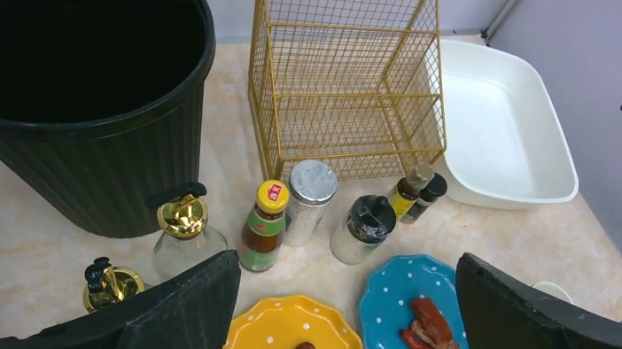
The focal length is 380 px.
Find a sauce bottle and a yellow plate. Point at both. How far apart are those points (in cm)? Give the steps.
Sauce bottle: pixel (263, 229), depth ~ 42.0 cm
Yellow plate: pixel (286, 321), depth ~ 51.2 cm
Offset across the image ~ 12.7 cm
Depth offset = 51.2 - 42.0 = 9.2 cm
Straight-line distance = sqrt(offset across the image**2 + depth offset**2) = sqrt(12.7**2 + 9.2**2) = 15.7 cm
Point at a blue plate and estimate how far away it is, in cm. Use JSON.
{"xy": [411, 276], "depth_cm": 59.3}
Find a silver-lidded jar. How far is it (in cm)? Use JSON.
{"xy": [313, 181], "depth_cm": 45.2}
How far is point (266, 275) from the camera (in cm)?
54.0
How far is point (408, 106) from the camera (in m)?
0.70
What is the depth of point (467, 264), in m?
0.13
